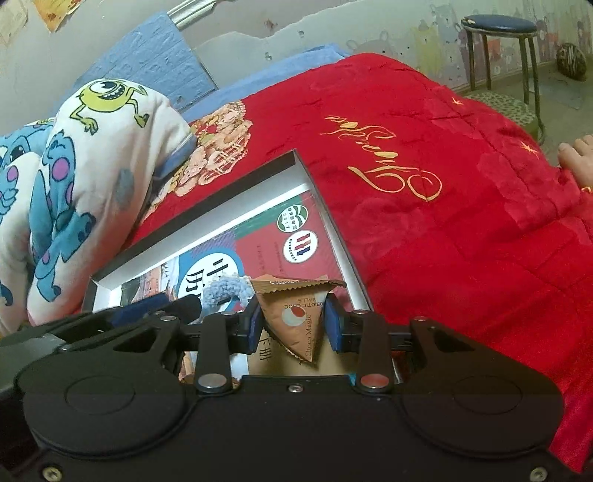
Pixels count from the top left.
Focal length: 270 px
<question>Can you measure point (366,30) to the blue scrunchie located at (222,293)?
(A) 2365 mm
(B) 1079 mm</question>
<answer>B</answer>
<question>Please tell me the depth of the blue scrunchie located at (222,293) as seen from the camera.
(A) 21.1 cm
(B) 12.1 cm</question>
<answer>A</answer>
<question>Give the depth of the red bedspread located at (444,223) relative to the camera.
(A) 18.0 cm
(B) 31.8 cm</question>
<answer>A</answer>
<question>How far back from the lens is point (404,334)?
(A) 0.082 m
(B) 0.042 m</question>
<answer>A</answer>
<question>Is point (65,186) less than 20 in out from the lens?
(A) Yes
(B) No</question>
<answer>A</answer>
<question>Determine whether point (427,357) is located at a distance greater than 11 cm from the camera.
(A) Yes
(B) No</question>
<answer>B</answer>
